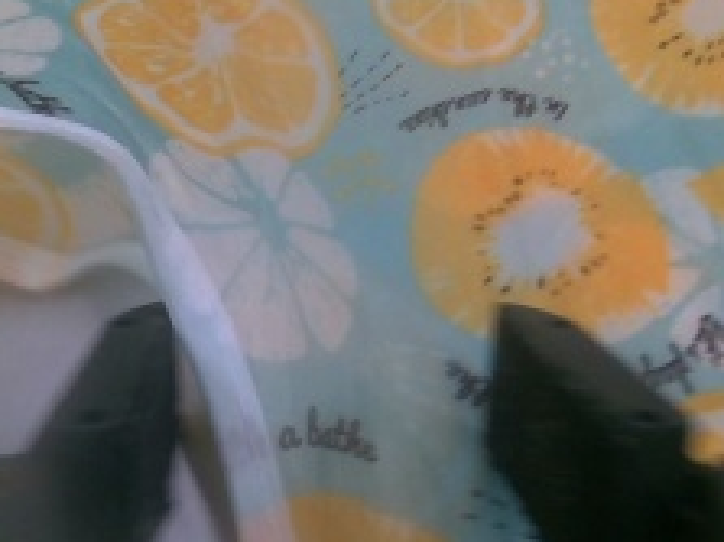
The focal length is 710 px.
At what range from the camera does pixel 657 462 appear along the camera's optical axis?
7.2cm

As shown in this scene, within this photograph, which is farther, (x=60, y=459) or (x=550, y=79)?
(x=550, y=79)

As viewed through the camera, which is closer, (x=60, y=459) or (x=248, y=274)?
(x=60, y=459)

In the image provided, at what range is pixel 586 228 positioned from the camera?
0.122m

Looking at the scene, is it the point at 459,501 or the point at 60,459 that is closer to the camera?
the point at 60,459

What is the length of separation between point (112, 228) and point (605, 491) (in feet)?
0.266

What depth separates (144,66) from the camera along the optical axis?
0.146 metres

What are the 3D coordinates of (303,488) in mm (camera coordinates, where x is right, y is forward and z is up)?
(-8, 92, -29)

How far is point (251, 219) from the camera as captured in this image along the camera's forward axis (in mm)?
119

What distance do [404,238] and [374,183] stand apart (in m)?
0.014

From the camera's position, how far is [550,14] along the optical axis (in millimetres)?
158

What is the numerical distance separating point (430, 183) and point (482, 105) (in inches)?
0.91

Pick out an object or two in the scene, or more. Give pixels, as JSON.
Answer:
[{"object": "white hem", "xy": [219, 348]}]

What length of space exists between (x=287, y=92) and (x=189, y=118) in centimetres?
2.0

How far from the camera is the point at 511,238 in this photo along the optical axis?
12.0 centimetres

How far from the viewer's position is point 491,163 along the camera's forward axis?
13.1 cm

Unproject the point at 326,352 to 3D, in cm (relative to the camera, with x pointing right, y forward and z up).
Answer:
(-0.5, 10.2, -1.2)

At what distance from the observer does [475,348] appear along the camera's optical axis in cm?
10.3
